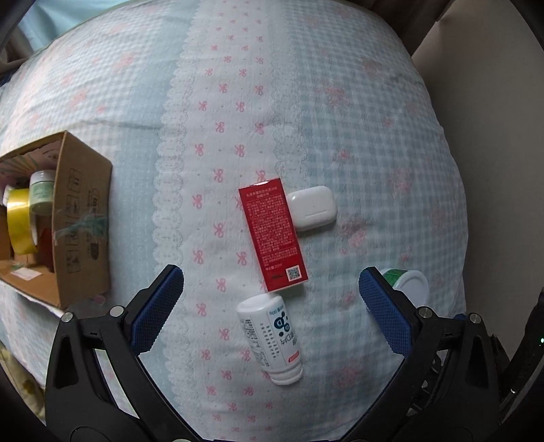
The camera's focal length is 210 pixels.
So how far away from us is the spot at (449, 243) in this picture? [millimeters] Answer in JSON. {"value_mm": 261}
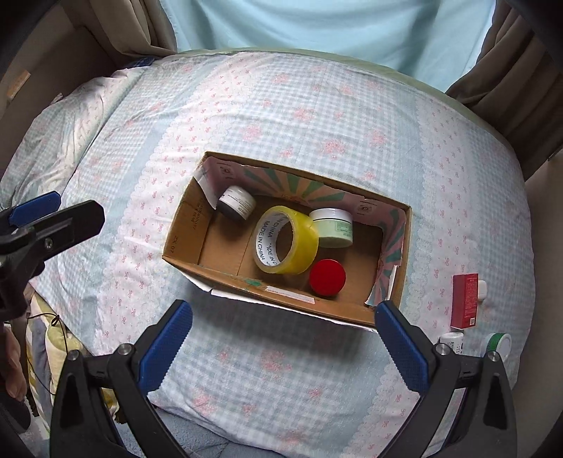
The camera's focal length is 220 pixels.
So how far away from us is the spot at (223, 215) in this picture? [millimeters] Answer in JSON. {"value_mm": 369}
